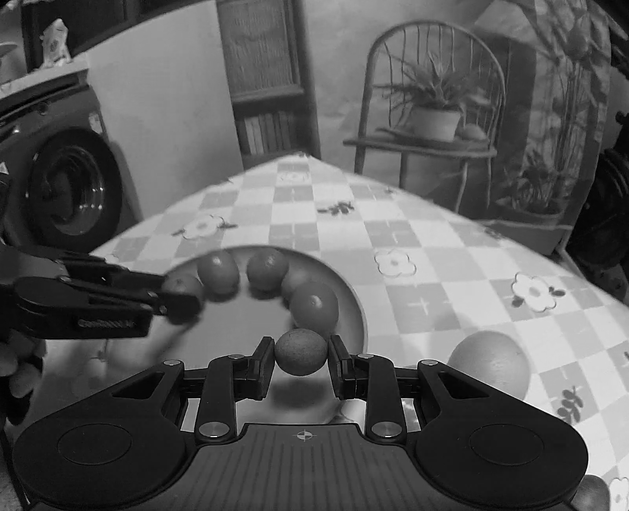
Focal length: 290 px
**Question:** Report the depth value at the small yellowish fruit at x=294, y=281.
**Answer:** 0.229 meters.

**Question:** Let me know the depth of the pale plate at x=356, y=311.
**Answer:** 0.203 meters.

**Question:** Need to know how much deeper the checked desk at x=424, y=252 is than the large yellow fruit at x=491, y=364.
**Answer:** 0.156 meters.

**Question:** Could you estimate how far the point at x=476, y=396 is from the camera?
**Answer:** 0.067 meters.

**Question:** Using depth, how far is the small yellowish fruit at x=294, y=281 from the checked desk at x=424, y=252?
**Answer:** 0.149 meters.

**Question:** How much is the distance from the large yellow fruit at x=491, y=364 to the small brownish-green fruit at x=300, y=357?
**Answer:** 0.106 meters.

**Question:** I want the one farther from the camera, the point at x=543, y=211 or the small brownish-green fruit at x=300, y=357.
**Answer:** The point at x=543, y=211.

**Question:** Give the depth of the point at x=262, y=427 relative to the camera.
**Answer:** 0.059 meters.

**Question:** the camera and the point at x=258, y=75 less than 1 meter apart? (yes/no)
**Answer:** Yes.

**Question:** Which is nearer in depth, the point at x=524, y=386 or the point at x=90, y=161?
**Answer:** The point at x=524, y=386.

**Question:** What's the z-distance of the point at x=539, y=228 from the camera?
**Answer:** 0.800 meters.

